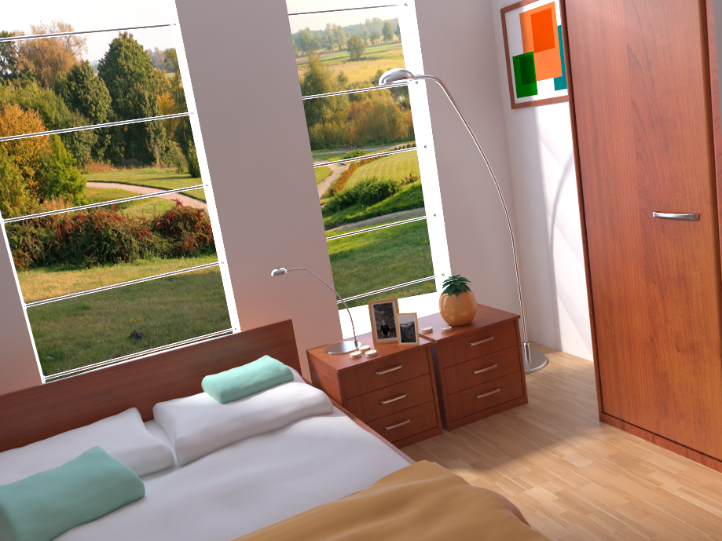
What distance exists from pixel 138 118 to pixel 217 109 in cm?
209

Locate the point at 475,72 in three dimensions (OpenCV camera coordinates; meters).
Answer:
(0.61, -1.06, 3.72)

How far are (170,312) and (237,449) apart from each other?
9.80ft

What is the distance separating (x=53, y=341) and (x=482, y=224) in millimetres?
3138

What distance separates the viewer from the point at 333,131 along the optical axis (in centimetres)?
541

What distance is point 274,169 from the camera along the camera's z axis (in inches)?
131

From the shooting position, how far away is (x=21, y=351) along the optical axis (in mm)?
2966

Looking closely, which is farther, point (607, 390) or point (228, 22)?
point (228, 22)

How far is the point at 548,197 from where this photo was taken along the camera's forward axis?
3638 mm

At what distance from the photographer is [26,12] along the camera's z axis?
4.65m

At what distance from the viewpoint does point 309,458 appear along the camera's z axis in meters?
2.35

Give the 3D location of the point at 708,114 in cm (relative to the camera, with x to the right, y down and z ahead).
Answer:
(107, -48, 215)

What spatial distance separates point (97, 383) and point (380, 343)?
3.92ft

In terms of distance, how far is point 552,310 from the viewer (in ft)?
12.5

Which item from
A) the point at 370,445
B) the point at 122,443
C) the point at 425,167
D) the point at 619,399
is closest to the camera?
the point at 370,445

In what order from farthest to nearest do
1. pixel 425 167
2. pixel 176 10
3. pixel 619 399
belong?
1. pixel 425 167
2. pixel 176 10
3. pixel 619 399

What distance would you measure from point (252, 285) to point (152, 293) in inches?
83.7

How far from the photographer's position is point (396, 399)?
2.93 m

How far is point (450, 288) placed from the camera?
310 cm

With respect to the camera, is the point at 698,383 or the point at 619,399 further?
the point at 619,399

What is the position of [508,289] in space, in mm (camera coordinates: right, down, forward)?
(842, 107, 3972)

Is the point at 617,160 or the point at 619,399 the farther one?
the point at 619,399

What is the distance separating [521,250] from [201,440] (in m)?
2.21
